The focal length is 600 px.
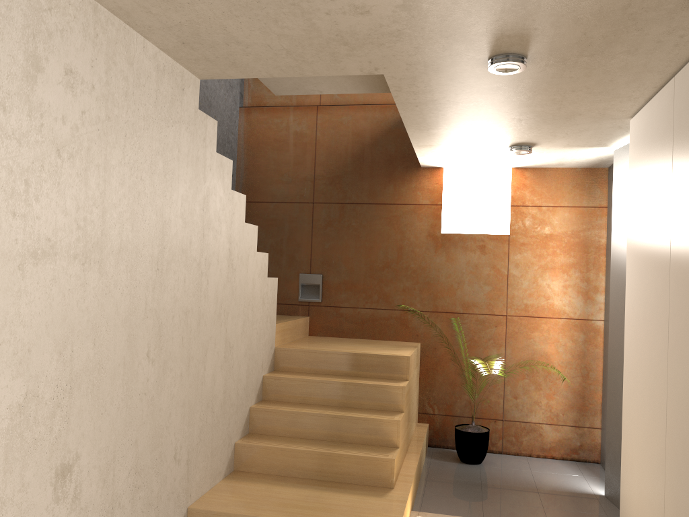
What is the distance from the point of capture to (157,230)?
9.32 ft

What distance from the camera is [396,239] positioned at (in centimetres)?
549

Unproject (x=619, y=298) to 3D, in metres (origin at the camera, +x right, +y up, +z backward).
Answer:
(1.92, -0.28, -4.17)

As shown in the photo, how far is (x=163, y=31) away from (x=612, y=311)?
347 cm

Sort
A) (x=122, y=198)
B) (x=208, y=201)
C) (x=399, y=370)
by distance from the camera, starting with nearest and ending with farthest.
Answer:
(x=122, y=198)
(x=208, y=201)
(x=399, y=370)

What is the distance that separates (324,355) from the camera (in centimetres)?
456

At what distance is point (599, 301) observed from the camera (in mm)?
5111

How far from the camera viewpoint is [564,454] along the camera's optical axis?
5.12 m

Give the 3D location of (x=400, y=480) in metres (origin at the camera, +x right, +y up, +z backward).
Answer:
(0.36, -1.42, -3.82)

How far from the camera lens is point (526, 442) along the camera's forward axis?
5189 mm

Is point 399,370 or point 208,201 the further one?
point 399,370

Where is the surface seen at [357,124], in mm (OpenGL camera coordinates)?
(123, 1254, -5602)

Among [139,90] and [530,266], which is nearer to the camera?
[139,90]

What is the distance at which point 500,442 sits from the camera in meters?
5.23

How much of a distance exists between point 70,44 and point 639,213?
295 cm

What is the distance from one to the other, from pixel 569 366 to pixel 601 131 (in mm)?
2141

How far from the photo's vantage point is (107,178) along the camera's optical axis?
2.43 meters

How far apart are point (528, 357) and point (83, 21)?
431cm

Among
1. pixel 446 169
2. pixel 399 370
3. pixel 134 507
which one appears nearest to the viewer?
pixel 134 507

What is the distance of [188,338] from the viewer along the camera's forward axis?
125 inches

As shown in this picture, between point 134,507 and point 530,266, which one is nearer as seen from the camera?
point 134,507

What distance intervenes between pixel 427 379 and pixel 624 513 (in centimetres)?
216

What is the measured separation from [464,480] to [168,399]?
252cm
